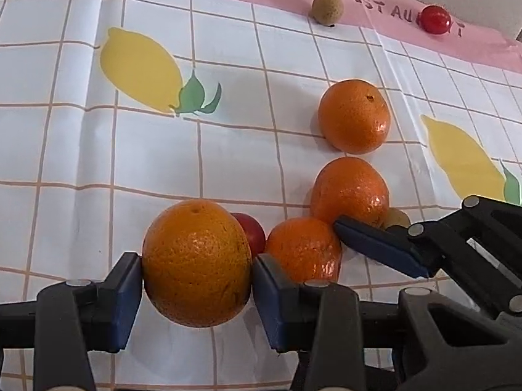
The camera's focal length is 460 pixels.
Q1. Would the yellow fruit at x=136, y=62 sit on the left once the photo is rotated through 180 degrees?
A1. no

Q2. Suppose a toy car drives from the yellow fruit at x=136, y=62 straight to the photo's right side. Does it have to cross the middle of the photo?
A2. yes

